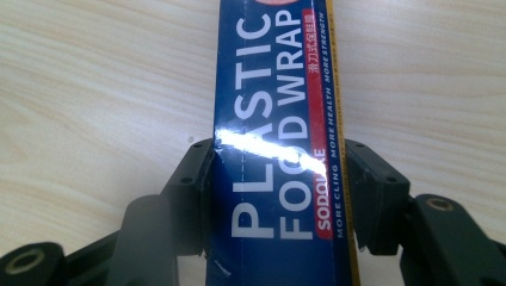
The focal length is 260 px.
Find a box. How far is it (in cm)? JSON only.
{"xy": [282, 243], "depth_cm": 6.7}
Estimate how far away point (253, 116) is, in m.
0.082
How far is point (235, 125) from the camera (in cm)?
8.2
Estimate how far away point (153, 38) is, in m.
0.169
